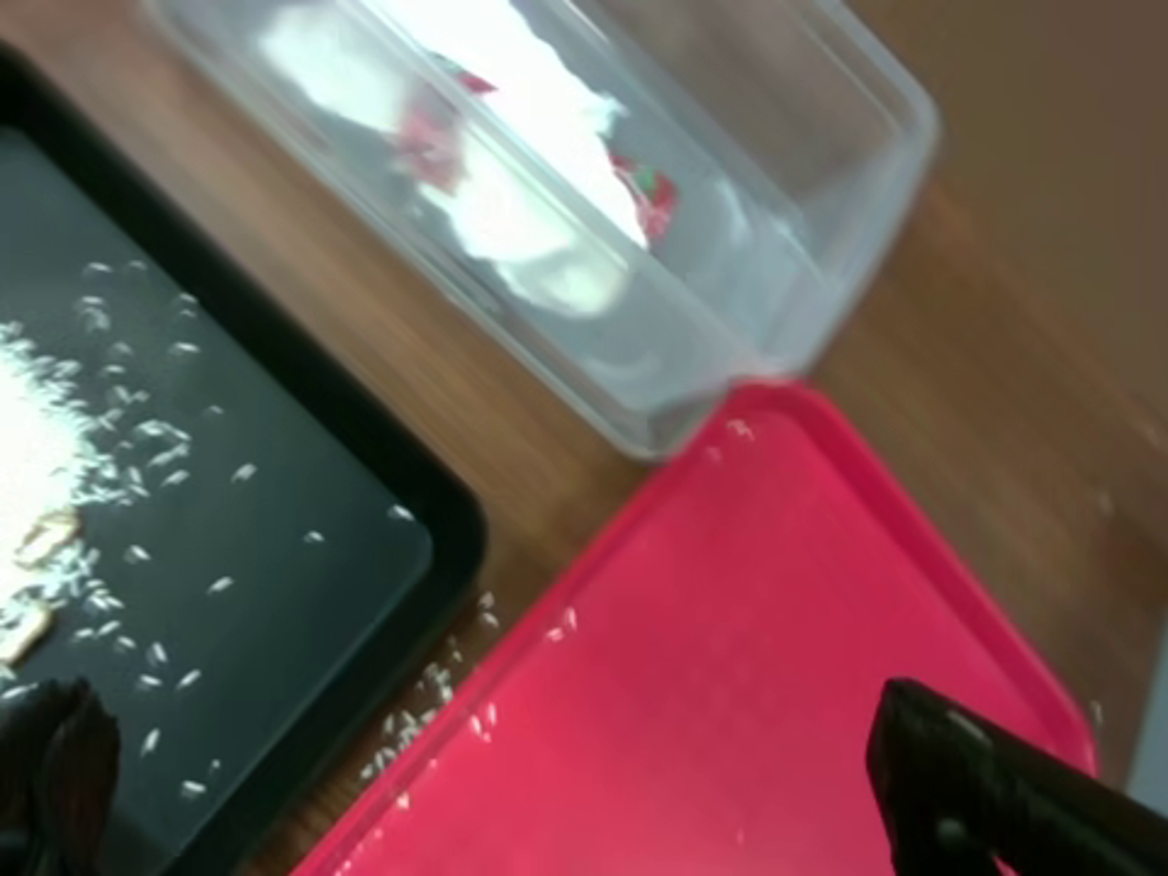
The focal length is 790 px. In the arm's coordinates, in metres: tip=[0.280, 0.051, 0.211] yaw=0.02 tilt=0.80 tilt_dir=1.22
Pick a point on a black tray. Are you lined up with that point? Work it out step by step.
Black tray: at (305, 643)
Spot straight below the gripper: (274, 680)
Gap right in the picture: about 0.011 m
Gap up in the picture: about 0.014 m
Picture right, in the arm's axes = (cos(yaw), sin(yaw)) = (cos(0.02), sin(0.02)) = (1.000, 0.020)
Picture up, in the arm's axes = (-sin(yaw), cos(yaw)) = (-0.020, 1.000)
Move = gap right * picture right + gap up * picture up = 0.011 * (1.000, 0.020) + 0.014 * (-0.020, 1.000) = (0.011, 0.014) m
Target = tip + move = (0.280, 0.051) + (0.011, 0.014) = (0.291, 0.065) m
Length of the move = sqrt(0.011^2 + 0.014^2) = 0.018 m
Lined up (within 0.02 m)? 0.018 < 0.02, so yes
